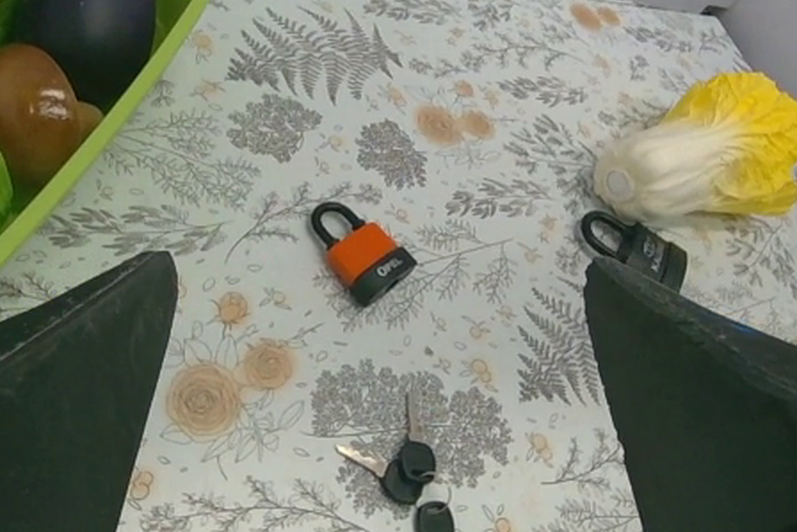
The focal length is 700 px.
A person stands opposite the camera, facing it. Is 'reach left from the key at pixel (401, 490)' the right advice for getting the black padlock at pixel (641, 249)?
yes
If you pan a magnifier upward starting at the photo's bottom edge, which of the black padlock at pixel (641, 249) or the key at pixel (401, 490) does it pass over first?
the key
If the black padlock at pixel (641, 249) is struck on the side facing away from the key at pixel (401, 490), which way does it get knocked from the camera's view, right or left?
left
